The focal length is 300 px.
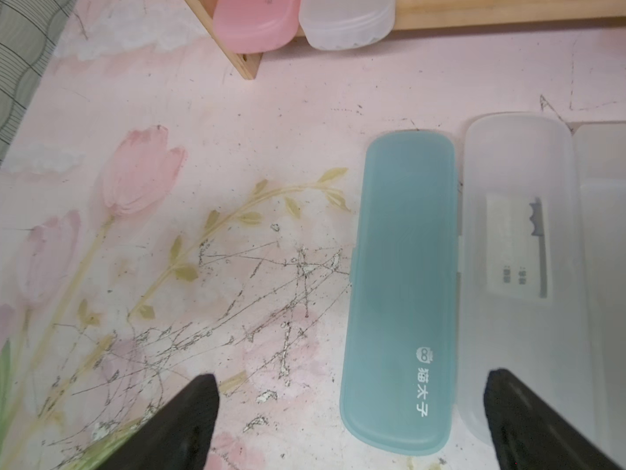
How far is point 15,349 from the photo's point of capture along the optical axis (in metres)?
0.354

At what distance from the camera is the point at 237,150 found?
1.055 feet

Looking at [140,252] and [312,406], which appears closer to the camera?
[312,406]

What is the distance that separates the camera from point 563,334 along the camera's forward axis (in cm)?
16.9

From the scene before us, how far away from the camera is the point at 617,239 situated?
0.168m

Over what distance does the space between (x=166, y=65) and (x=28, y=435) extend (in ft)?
1.290

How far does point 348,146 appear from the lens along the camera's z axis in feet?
0.907

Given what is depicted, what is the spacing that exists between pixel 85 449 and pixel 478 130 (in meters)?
0.420

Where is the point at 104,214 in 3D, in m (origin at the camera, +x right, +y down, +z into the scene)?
(-0.231, -0.023, 0.364)

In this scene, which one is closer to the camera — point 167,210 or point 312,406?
point 312,406

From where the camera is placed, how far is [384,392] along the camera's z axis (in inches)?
7.87

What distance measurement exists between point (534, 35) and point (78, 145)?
1.743 ft

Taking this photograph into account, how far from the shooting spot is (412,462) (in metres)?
0.199

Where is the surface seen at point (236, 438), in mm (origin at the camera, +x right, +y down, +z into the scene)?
(-57, 146, 246)

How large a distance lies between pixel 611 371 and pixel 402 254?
136 millimetres

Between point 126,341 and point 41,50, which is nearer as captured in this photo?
point 126,341

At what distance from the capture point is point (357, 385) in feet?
0.682

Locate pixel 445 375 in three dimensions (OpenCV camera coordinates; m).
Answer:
(0.087, 0.085, 0.187)

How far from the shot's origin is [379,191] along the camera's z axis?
9.33 inches

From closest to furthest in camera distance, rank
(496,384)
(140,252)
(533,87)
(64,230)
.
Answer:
(496,384) → (533,87) → (140,252) → (64,230)

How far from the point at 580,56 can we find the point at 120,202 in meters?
0.476

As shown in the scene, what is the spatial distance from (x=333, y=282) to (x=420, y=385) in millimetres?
96

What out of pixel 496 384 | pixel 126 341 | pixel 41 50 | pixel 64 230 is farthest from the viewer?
pixel 41 50
